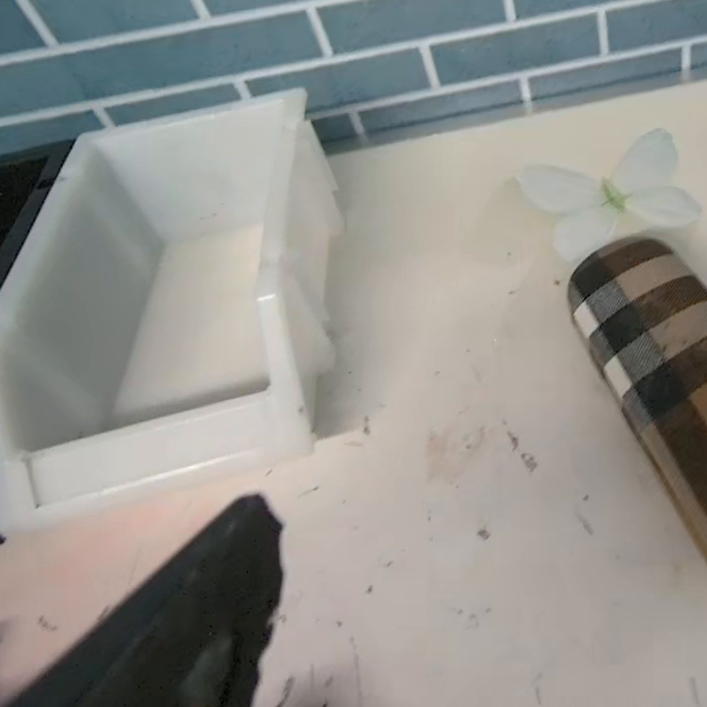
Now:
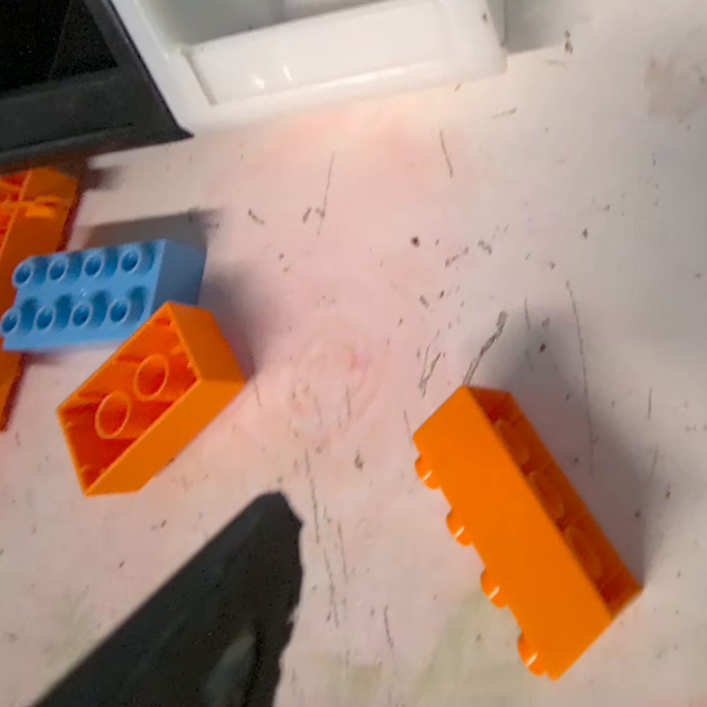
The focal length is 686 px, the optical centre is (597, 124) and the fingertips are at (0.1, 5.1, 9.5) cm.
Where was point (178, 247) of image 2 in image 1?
out of view
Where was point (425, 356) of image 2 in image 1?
out of view
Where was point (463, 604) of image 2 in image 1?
out of view
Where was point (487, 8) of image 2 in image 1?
[303, 403]
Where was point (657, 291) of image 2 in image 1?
[427, 632]
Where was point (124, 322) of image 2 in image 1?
out of view
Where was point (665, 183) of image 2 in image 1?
[437, 535]
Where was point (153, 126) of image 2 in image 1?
out of view
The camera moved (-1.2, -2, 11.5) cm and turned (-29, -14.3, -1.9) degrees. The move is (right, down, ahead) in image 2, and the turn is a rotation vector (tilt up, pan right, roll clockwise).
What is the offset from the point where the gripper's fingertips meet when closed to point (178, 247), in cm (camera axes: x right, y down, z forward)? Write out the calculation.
In image 1: out of view, so can't triangulate
Depth ≈ 25.5 cm
Right of the camera ≈ -15.7 cm
Down from the camera ≈ 4.3 cm
From the fingertips = (right, down, depth) - fingertips = (-15.7, 4.3, 25.5) - (0.1, 5.1, 9.5) = (-15.8, -0.8, 16.0) cm
Between the fingers? no
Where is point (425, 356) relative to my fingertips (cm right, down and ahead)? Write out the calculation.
In image 1: out of view, so can't triangulate
Depth ≈ 22.6 cm
Right of the camera ≈ -5.7 cm
Down from the camera ≈ 7.1 cm
From the fingertips = (right, down, depth) - fingertips = (-5.7, 7.1, 22.6) - (0.1, 5.1, 9.5) = (-5.8, 2.0, 13.1) cm
Between the fingers? no
